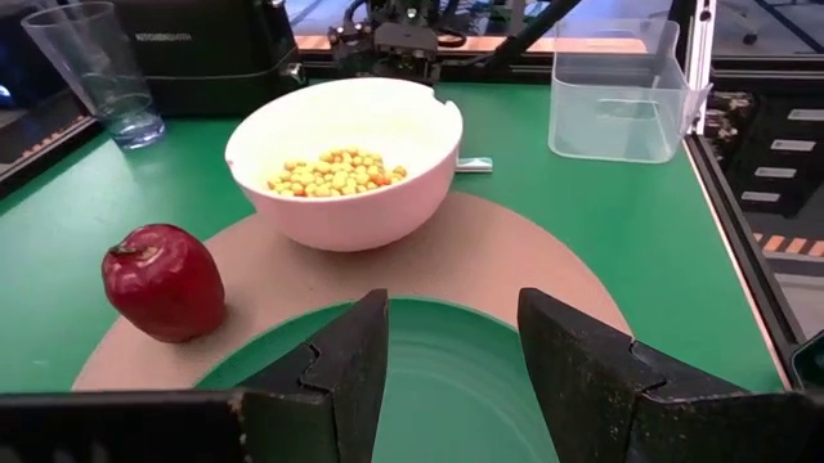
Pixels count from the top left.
[request] Tell me the gap between the fingertips and the red apple at (164, 279). [inches] Digits only.
[reply] 8.7
[request] Relative to my fingertips, how far to the side is the round beige placemat at (502, 264), in inches?
[reply] right: 2.3
[request] The round beige placemat at (502, 264): still ahead of the fingertips after they advance 20 in in the direction they face? (yes/no)
[reply] No.
